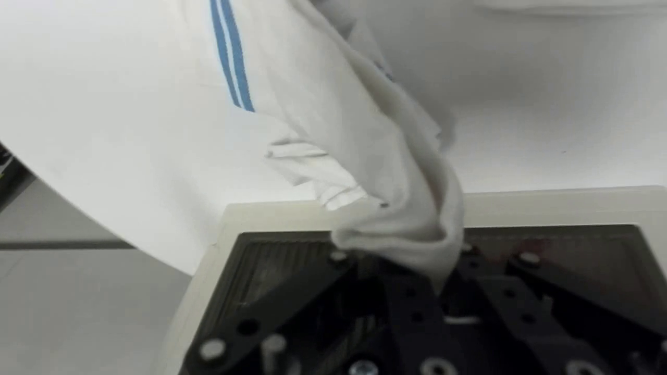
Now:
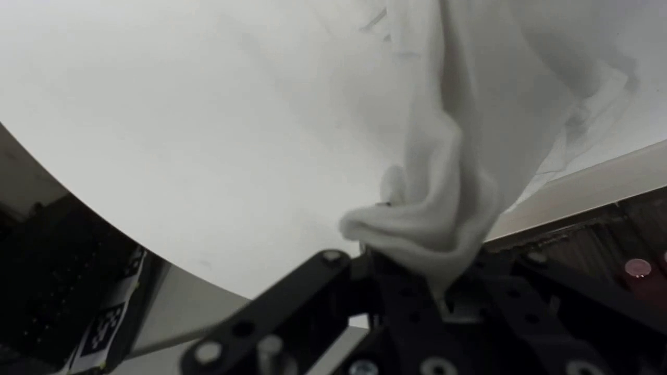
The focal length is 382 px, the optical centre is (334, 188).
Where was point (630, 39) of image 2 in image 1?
[456, 105]
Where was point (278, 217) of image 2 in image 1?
[135, 150]
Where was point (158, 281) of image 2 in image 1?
[20, 179]
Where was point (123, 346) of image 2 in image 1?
out of view
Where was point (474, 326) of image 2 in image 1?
on the gripper
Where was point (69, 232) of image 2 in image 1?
out of view
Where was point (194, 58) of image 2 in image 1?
out of view
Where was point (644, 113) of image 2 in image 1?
[456, 169]
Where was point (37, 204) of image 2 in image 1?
out of view
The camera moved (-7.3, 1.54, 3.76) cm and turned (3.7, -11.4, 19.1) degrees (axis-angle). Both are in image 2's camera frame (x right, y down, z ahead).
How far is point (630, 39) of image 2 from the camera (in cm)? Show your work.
In image 1: (456, 105)
Lens distortion: small
With the camera's turn undone = (456, 105) rotated by (-3.7, 11.4, -19.1) degrees = (509, 74)
Shift in x = 509 - 630 = -121 px
Pixels from centre = 509 - 334 = 175 px
Depth = (focal length * move right - pixels from centre * move ahead) / shift = (382 * (-7.3) - 175 * 3.76) / (-121) = (-2788.6 - 658) / (-121) = -3446.6 / (-121) = 28.5 cm
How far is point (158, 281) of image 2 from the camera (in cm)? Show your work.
In image 1: (20, 179)
Lens distortion: small
With the camera's turn undone = (20, 179) rotated by (-3.7, 11.4, -19.1) degrees = (144, 283)
Shift in x = 144 - 158 = -14 px
Pixels from centre = 144 - 334 = -190 px
Depth = (focal length * move right - pixels from centre * move ahead) / shift = (382 * (-7.3) - (-190) * 3.76) / (-14) = (-2788.6 - (-714.4)) / (-14) = -2074.2 / (-14) = 148.2 cm
